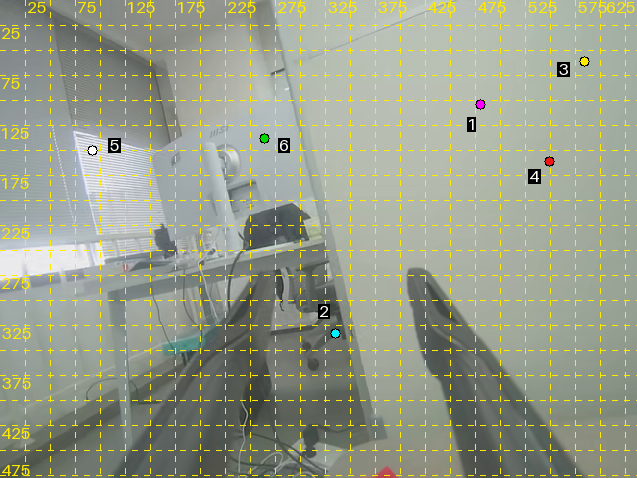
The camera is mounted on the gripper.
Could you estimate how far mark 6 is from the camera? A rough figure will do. 118 cm.
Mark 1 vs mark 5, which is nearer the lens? Mark 1.
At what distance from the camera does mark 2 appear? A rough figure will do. 233 cm.
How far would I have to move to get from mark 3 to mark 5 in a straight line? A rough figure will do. 311 cm.
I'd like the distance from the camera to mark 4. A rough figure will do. 72 cm.
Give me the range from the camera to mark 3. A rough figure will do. 68 cm.
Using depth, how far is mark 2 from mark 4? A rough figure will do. 186 cm.
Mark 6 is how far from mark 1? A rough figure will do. 70 cm.
